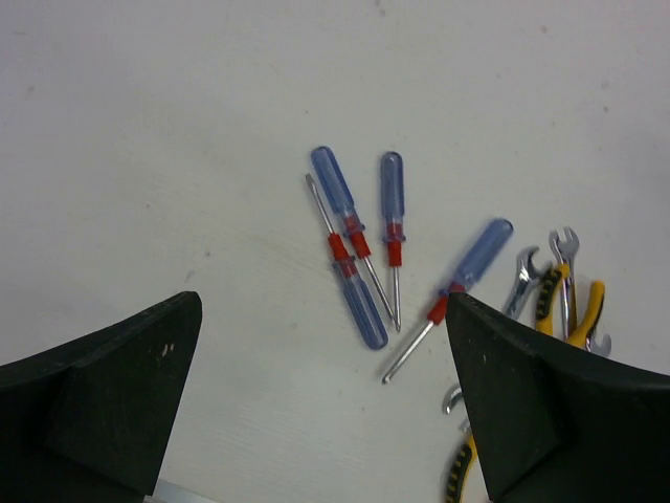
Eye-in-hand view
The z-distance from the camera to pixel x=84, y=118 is 32.1cm.
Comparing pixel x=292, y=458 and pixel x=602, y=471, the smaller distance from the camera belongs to pixel x=602, y=471.
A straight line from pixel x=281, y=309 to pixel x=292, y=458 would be 11.9cm long.
